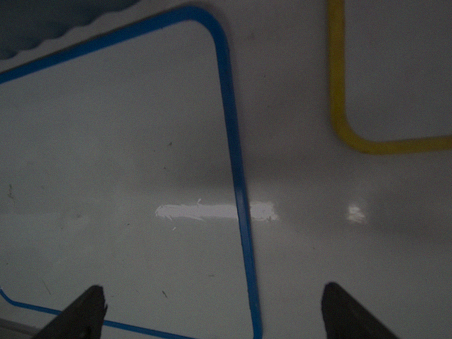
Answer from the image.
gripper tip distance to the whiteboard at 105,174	0.118 m
